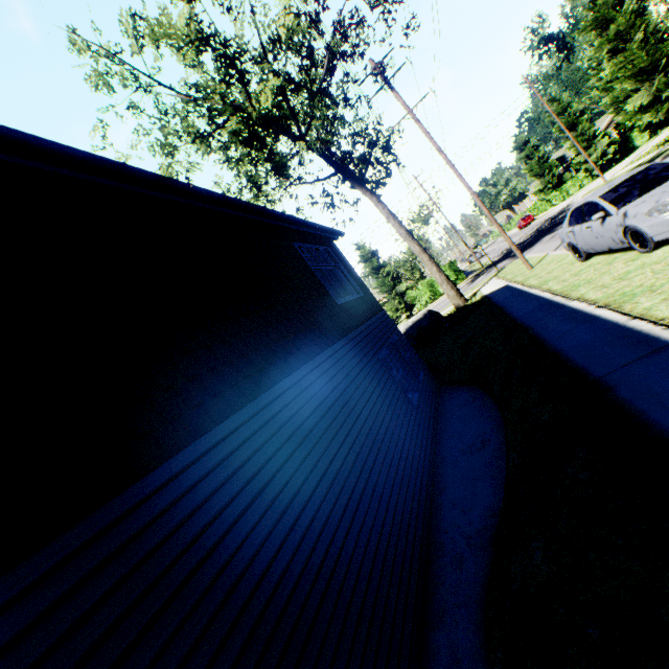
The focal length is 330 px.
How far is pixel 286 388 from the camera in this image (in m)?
4.86

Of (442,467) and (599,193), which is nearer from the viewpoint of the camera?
(442,467)

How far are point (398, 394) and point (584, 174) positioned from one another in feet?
166

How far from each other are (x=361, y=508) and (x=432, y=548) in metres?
1.67

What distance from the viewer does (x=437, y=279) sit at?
19594 millimetres

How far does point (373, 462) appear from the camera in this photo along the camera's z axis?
5.52 meters

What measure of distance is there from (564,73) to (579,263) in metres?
102

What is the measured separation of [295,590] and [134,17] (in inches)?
911

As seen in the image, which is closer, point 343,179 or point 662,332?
point 662,332

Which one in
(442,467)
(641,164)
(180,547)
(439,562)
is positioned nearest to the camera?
(180,547)

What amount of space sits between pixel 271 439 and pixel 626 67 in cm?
3546

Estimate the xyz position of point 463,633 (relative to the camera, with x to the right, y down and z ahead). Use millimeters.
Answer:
(1444, 3350, 3742)

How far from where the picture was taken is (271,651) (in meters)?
2.64

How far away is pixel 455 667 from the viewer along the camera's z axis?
3.49 meters

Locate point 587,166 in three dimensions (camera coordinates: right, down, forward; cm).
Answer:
(3209, -2124, 4234)

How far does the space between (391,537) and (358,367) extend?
3425mm

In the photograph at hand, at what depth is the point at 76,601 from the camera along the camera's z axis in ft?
6.50

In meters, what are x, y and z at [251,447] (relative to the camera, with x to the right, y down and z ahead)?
(-0.92, 1.25, 3.70)

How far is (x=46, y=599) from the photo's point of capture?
1895mm

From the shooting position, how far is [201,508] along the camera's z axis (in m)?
2.87

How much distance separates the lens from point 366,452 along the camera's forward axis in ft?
18.1

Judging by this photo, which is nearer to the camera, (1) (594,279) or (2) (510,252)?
(1) (594,279)

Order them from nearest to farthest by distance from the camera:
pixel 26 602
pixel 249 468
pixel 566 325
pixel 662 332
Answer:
pixel 26 602 → pixel 249 468 → pixel 662 332 → pixel 566 325
